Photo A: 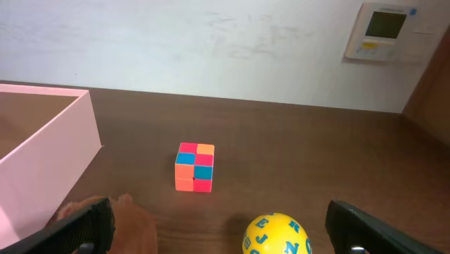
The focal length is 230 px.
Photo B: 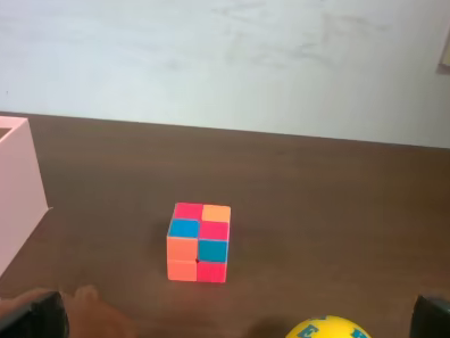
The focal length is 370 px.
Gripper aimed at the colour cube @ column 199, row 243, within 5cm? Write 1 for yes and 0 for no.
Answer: 0
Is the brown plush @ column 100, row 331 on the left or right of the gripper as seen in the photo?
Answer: Should be left.
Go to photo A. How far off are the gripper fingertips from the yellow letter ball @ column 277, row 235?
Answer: 13.8cm.
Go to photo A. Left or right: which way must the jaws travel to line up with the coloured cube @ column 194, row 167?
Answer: Left!
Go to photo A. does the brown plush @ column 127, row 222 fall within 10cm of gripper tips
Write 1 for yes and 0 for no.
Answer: 0
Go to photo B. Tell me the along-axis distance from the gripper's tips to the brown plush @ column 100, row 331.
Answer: That'd be 12.7cm.
